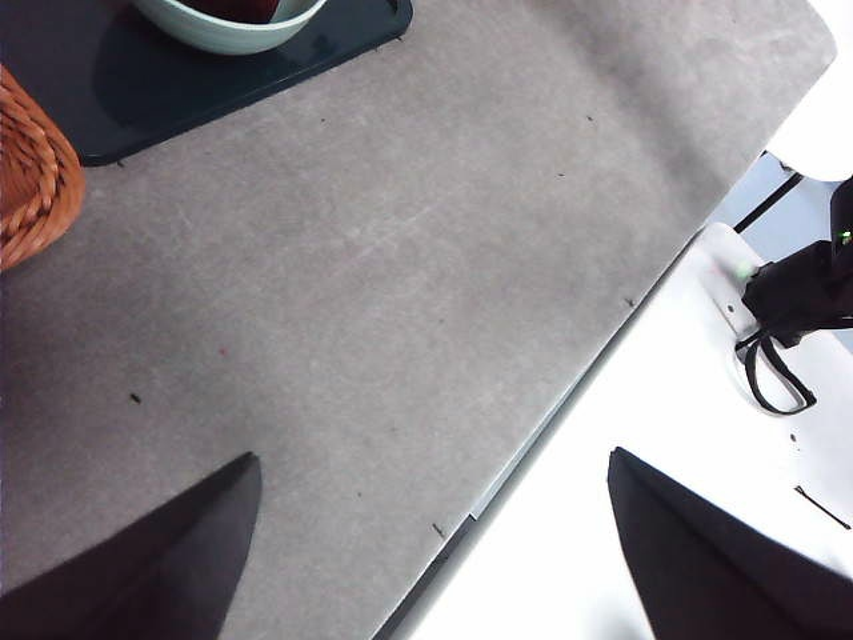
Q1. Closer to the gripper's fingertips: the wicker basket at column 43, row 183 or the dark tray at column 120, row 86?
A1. the wicker basket

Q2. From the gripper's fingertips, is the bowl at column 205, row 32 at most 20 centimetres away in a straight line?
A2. no

